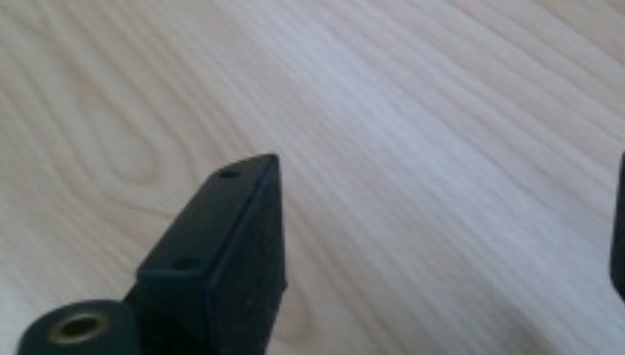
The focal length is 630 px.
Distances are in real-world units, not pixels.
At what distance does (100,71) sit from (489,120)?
0.314 feet

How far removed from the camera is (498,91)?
0.150 metres

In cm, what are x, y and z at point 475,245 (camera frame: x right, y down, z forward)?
(3.5, 1.5, 13.3)

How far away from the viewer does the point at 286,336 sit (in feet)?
0.423

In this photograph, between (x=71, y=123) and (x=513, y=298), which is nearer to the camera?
(x=513, y=298)

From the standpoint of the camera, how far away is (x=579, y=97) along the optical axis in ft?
0.483

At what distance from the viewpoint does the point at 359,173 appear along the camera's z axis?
14.3 cm

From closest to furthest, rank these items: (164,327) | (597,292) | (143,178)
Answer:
(164,327) → (597,292) → (143,178)

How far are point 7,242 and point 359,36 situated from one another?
0.303 feet

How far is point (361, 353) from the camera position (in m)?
0.126

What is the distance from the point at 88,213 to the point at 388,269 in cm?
6.6

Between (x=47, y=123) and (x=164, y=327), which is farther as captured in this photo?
(x=47, y=123)

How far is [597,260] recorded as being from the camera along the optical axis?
12.9cm

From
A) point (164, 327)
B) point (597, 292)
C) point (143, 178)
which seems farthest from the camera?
point (143, 178)

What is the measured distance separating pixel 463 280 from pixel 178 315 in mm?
77

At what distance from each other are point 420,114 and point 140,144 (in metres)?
0.065

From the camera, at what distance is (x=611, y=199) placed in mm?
135

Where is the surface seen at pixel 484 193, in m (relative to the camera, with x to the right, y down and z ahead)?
(0.039, 0.004, 0.138)

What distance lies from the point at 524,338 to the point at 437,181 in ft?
0.127

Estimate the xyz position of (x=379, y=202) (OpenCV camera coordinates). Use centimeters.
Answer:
(1.5, 0.5, 14.0)

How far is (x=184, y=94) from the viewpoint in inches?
6.17

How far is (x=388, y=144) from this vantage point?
14.6 cm

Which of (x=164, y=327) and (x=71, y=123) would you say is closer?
(x=164, y=327)
